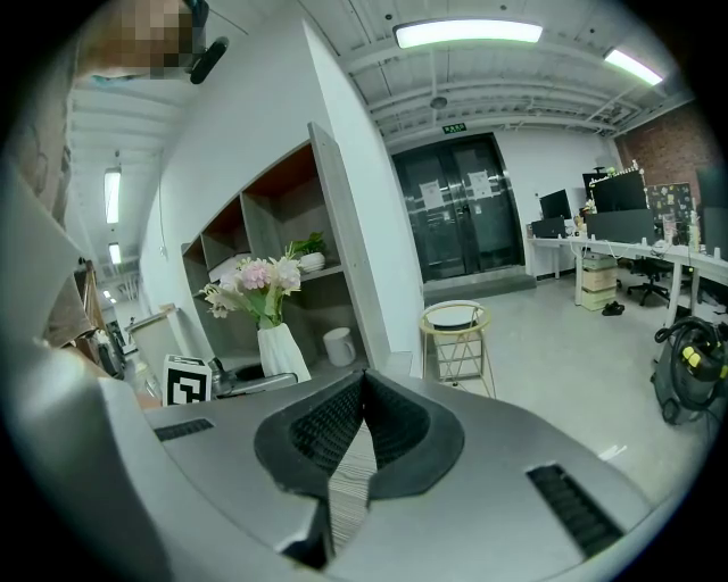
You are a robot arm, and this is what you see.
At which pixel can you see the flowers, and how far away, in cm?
(256, 280), 21.5 centimeters
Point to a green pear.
Can't see any green pear.
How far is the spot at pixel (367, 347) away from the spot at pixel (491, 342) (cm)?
Roughly 167.8 centimeters.
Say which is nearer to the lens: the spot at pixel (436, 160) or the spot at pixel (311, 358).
The spot at pixel (311, 358).
